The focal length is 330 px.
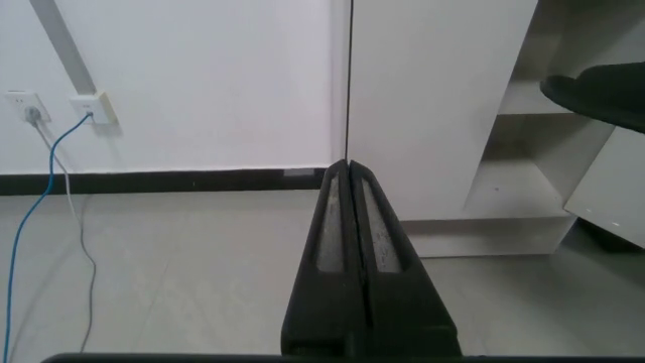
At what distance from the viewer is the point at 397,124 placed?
46.6 centimetres

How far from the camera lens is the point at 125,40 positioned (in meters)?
0.60

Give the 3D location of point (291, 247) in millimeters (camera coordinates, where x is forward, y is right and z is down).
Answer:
(688, -63, 127)

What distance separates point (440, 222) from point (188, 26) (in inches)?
23.82

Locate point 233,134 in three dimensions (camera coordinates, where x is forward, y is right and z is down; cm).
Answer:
(71.6, -19.3, -11.2)

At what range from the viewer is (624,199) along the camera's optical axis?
0.52m

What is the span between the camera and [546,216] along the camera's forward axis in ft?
1.93

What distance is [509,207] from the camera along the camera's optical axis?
602 millimetres

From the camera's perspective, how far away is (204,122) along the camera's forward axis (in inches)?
27.49

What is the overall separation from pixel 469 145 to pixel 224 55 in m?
0.46

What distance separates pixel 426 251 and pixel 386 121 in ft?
1.09

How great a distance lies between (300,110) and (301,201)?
0.21 meters

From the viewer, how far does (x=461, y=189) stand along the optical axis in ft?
1.81

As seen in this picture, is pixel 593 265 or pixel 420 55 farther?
pixel 593 265

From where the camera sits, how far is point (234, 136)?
28.33 inches

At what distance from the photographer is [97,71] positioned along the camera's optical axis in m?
0.63

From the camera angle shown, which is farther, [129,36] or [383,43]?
[129,36]

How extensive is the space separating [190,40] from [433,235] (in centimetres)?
60.2

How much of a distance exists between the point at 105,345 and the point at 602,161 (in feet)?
2.82

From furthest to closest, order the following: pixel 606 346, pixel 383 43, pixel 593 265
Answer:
pixel 593 265 > pixel 606 346 > pixel 383 43

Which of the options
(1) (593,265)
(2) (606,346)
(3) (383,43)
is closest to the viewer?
(3) (383,43)

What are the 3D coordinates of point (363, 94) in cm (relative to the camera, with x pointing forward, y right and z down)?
(43.3, 5.4, -12.0)
